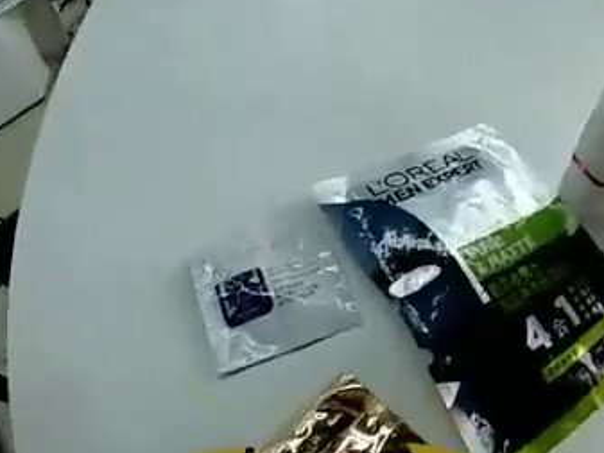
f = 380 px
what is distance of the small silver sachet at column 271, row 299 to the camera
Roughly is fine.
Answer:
0.16 m
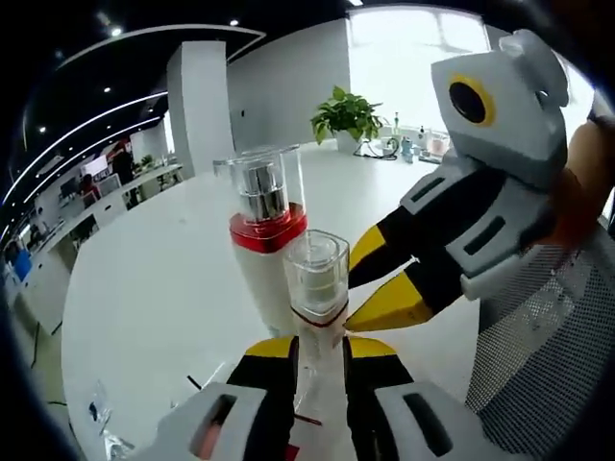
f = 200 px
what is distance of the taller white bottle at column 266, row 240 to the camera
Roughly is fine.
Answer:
0.10 m
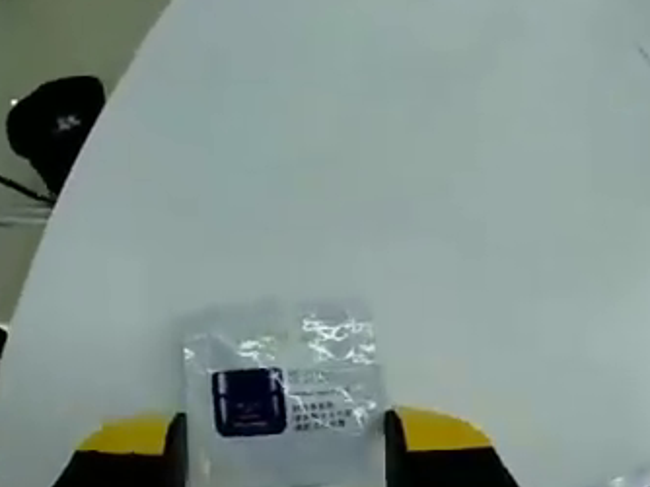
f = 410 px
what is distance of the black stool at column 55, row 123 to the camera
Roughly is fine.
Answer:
0.89 m
